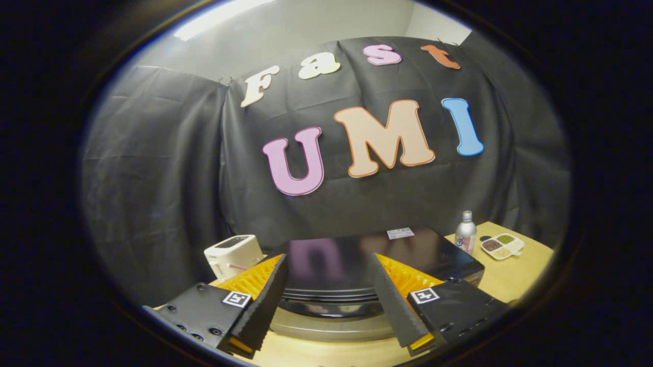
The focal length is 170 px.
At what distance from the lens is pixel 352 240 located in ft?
1.05

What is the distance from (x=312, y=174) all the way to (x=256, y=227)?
426mm

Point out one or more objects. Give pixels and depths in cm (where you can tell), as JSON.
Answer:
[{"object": "oven", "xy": [357, 265]}, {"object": "small white dish", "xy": [502, 246]}, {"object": "silver bottle", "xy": [465, 233], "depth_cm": 31.0}, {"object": "table", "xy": [510, 280]}, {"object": "white toaster", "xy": [233, 255], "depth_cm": 40.0}]

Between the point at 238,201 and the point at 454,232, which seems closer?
the point at 454,232

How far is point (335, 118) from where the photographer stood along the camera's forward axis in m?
0.62

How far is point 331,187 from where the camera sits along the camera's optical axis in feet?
2.14

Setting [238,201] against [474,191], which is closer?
[474,191]

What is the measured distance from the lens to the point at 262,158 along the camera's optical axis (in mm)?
732

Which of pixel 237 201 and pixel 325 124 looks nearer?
pixel 325 124

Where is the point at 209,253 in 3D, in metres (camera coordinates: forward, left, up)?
(0.374, 0.367, -0.221)

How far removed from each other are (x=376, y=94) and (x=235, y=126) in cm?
76.9

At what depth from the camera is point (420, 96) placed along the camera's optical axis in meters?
0.52

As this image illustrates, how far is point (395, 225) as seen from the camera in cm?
60.8

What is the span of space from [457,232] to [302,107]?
31.47 inches

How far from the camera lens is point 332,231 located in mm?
671

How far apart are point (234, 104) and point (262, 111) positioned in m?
0.32

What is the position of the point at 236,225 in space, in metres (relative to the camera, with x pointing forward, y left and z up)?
(0.802, 0.520, -0.221)

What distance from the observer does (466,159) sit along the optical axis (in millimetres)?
508
